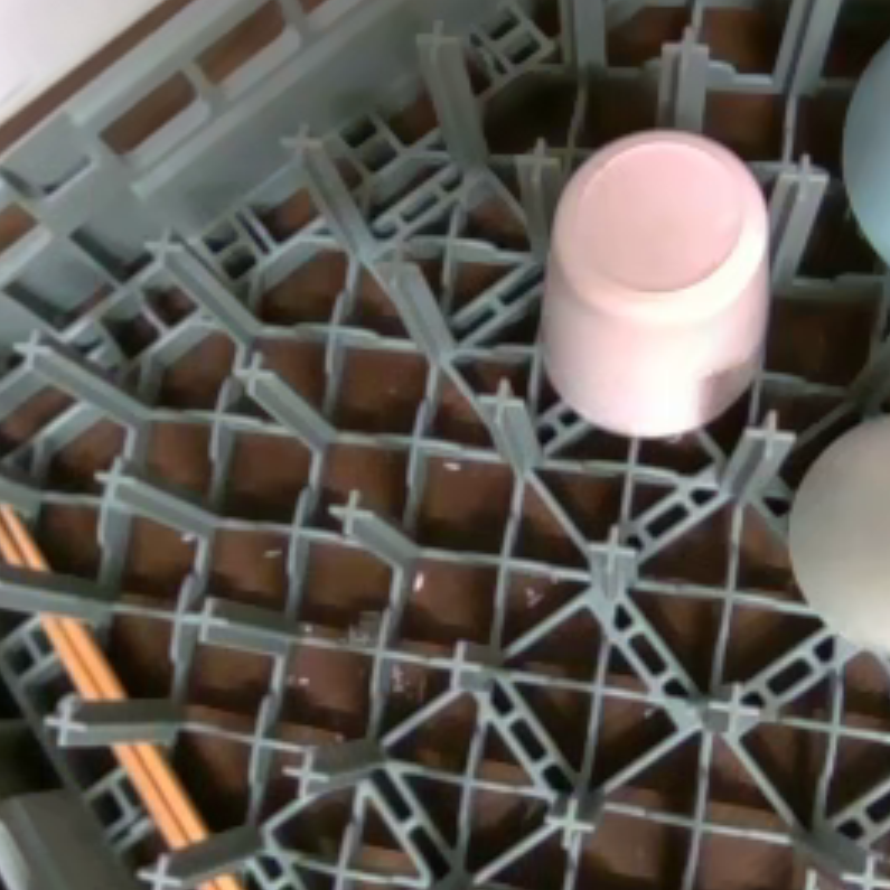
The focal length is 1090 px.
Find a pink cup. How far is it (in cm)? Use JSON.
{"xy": [653, 337], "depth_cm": 30.1}
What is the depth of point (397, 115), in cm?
42.4
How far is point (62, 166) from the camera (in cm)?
36.2
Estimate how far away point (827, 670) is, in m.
0.35
